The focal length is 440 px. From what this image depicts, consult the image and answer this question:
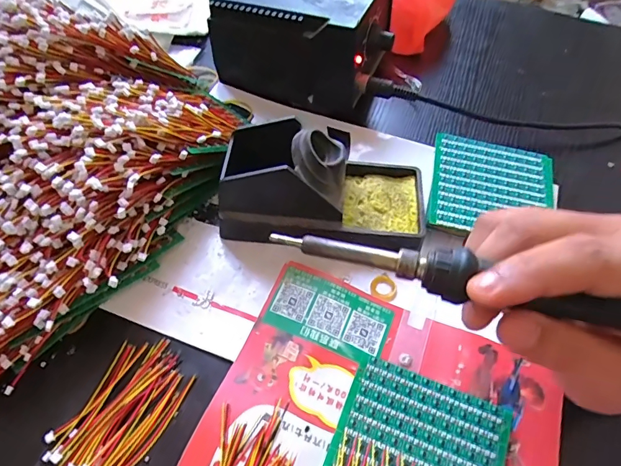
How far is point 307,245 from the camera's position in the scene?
0.198 m

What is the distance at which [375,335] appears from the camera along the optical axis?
0.294 metres

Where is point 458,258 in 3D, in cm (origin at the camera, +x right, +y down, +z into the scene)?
(6.1, 1.1, 18.3)

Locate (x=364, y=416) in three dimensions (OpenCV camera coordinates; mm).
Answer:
(32, 109, 262)

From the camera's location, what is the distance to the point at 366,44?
395mm

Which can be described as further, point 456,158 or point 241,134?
point 456,158

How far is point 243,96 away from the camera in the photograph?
425mm

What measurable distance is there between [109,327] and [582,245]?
274mm

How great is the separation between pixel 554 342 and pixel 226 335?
0.193 m

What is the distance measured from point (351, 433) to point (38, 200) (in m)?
0.229

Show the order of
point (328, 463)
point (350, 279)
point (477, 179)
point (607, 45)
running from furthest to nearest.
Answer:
point (607, 45) > point (477, 179) > point (350, 279) > point (328, 463)

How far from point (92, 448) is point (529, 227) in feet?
0.838

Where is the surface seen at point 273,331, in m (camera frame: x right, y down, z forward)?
(-0.024, 0.065, 0.292)

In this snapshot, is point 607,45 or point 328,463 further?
point 607,45

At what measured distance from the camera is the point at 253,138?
1.077 feet

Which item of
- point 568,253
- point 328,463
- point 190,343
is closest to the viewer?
point 568,253

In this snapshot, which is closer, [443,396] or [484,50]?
[443,396]

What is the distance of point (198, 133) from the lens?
1.066ft

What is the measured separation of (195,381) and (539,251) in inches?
8.29

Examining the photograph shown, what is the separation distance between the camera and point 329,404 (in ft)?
0.881

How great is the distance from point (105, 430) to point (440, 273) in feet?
0.689

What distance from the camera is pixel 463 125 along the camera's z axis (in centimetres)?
42.7

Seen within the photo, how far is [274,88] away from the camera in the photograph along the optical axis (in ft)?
1.372
